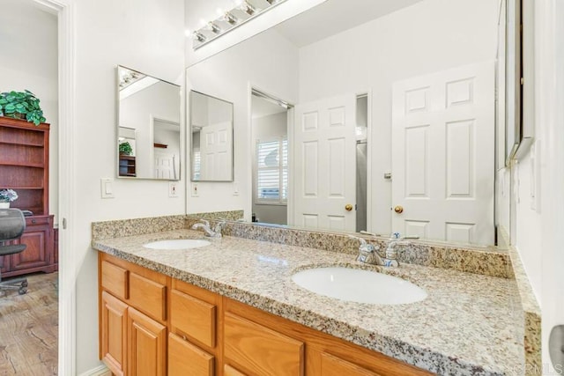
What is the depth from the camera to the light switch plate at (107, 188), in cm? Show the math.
Edges: (106, 177), (107, 198)
Actual size parallel to the image plane ~ 12.2 cm
Size in the image = sqrt((107 - 106)**2 + (198 - 177)**2) = 21 px
Focal length ~ 290 px
Distance = focal length * actual size / size in the image = 290 * 12.2 / 21 = 168.5 cm
